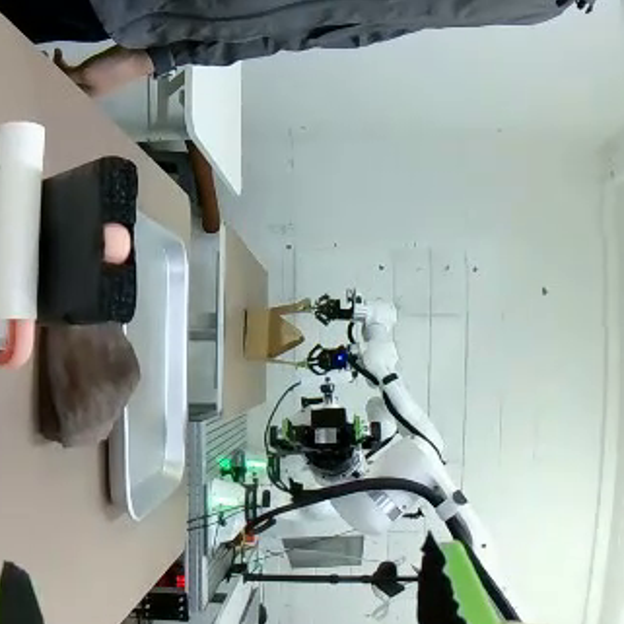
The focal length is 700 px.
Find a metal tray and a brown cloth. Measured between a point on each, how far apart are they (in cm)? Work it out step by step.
Metal tray: pixel (148, 436), depth: about 93.7 cm
Brown cloth: pixel (88, 378), depth: about 63.0 cm
Gap across the image: about 7.4 cm
Depth gap = 93.7 - 63.0 = 30.7 cm
Straight-line distance = sqrt(gap across the image^2 + depth gap^2) = sqrt(7.4^2 + 30.7^2) = 31.6 cm
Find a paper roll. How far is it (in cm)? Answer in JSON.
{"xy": [18, 138], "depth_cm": 35.1}
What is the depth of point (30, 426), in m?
0.58
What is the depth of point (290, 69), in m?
3.34
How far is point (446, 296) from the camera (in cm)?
386.4
